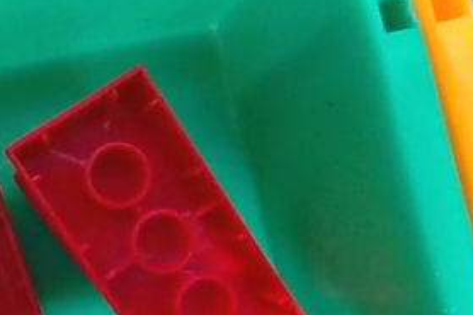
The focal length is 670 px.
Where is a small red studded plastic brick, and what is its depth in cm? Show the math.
Pixel: (116, 176)
Edge pixels: (92, 279), (224, 194)
Size in the image = sqrt((224 - 92)^2 + (279 - 194)^2) = 157 px
Physical size ≈ 3.2 cm
Depth = focal length * physical size / size in the image = 670 * 3.2 / 157 = 13.7 cm
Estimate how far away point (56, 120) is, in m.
0.129
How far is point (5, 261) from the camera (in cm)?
14.6
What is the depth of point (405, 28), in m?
0.125
